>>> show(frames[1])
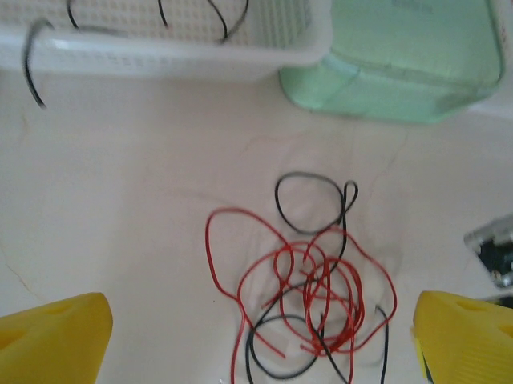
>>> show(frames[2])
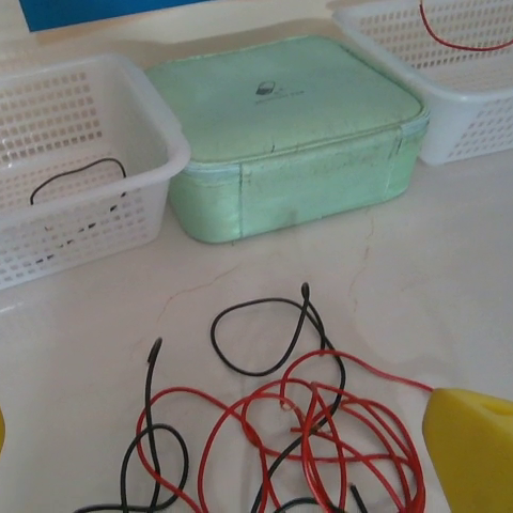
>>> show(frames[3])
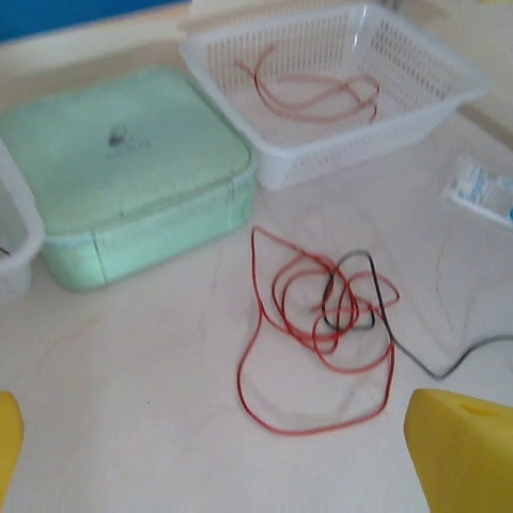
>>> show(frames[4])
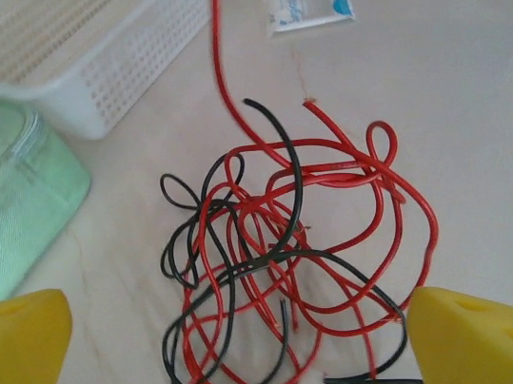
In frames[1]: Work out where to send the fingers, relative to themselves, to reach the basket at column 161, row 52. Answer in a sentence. In the end effector's own frame, reaching the basket at column 161, row 52 takes a move of 7 cm to the left, 6 cm up and 19 cm forward.
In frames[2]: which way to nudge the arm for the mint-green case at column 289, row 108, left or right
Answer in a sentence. The mint-green case at column 289, row 108 lies to the gripper's right.
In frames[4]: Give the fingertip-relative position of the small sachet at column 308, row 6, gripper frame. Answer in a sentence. To touch the small sachet at column 308, row 6, the robot must shift its gripper 9 cm to the right, 5 cm up and 44 cm forward.
